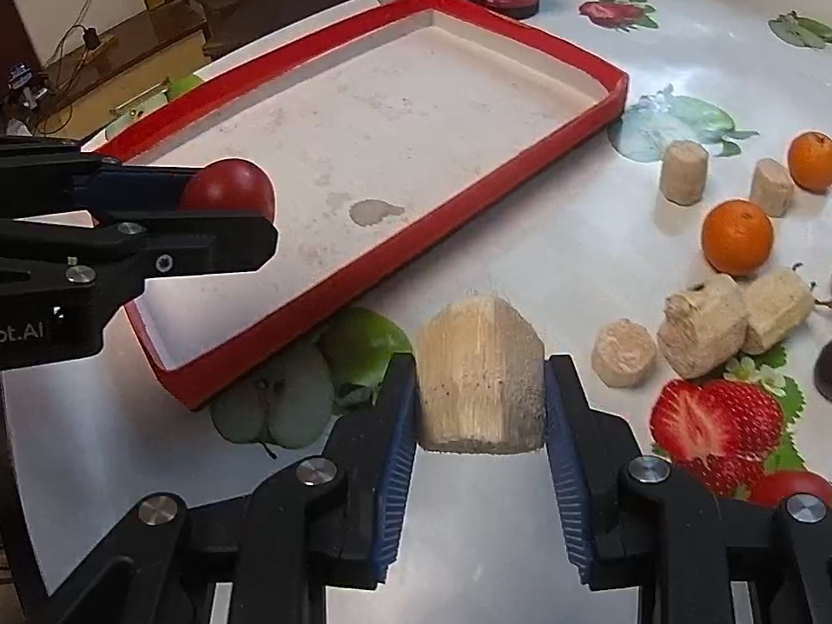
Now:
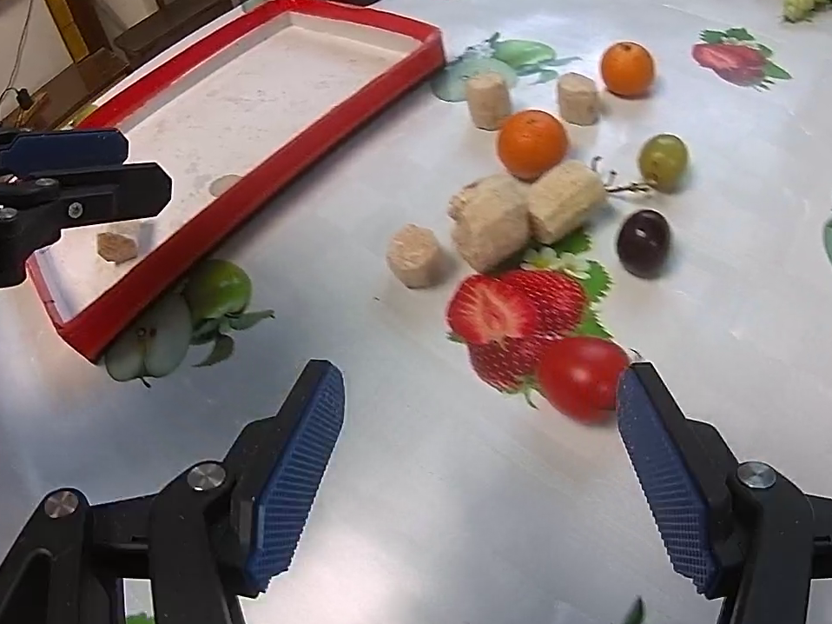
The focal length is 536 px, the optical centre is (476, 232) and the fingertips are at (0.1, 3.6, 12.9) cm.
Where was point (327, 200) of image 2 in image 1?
[502, 257]
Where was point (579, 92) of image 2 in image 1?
[779, 184]
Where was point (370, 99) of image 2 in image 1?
[554, 146]
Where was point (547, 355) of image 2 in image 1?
[749, 480]
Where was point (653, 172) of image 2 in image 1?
out of view
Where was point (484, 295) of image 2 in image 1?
[687, 405]
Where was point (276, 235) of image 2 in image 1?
[441, 290]
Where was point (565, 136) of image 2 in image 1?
[772, 235]
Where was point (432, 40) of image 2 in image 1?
[620, 87]
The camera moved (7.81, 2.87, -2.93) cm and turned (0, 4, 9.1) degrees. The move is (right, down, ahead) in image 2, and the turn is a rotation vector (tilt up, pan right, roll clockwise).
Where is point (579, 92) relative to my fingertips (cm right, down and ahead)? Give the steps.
In image 1: (779, 184)
Lens distortion: too large to triangulate
Depth by eye ≈ 28.9 cm
Right of the camera ≈ 5.8 cm
Down from the camera ≈ -7.8 cm
From the fingertips = (right, down, depth) − fingertips = (5.8, -7.8, 28.9) − (0.1, 3.6, 12.9) = (5.7, -11.4, 16.0) cm
Would closing now pinch that exact spot? no
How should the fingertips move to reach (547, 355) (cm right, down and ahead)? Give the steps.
In image 1: (749, 480)
Lens distortion: too large to triangulate
Depth by eye ≈ 19.1 cm
Right of the camera = (x − centre x) × depth / focal length = (547 − 476) × 19.1 / 536 = 2.5 cm
Down from the camera = (y − centre y) × depth / focal length = (355 − 232) × 19.1 / 536 = 4.4 cm
From the fingertips = (right, down, depth) − fingertips = (2.5, 4.4, 19.1) − (0.1, 3.6, 12.9) = (2.4, 0.8, 6.2) cm
Would closing now pinch that exact spot? no
